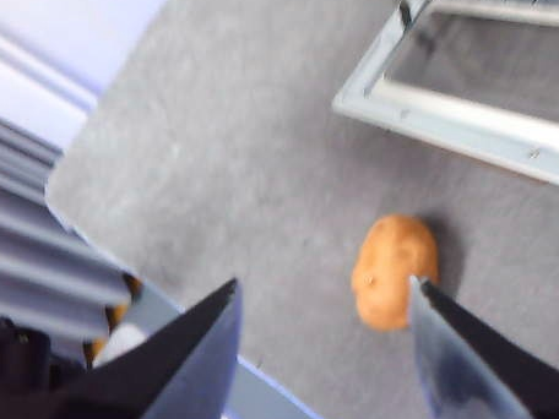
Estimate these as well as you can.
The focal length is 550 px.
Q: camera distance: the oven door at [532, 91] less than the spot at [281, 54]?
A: yep
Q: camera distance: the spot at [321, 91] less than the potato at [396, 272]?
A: nope
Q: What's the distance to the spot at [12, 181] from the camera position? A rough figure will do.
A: 168cm
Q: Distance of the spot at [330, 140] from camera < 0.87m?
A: yep
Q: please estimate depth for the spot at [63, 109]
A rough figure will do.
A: 158cm
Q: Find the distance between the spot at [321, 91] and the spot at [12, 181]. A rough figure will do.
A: 135cm
